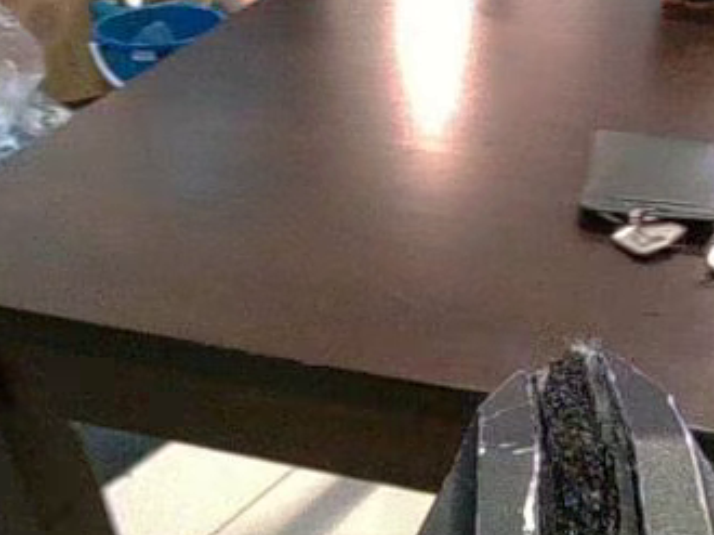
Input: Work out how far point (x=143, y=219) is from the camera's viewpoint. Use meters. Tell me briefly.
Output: Point (x=143, y=219) lies at roughly 0.416m from the camera.
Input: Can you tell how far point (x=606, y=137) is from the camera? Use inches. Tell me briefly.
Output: Along the camera's viewing axis, point (x=606, y=137) is 18.6in out.
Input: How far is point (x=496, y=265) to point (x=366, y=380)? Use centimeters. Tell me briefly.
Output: The distance separating point (x=496, y=265) and point (x=366, y=380) is roughly 8.7cm.
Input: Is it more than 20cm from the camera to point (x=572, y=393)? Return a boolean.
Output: False
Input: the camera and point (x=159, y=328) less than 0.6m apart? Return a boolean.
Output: True
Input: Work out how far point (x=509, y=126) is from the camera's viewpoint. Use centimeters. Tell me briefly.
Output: The z-distance from the camera to point (x=509, y=126) is 49.6cm.
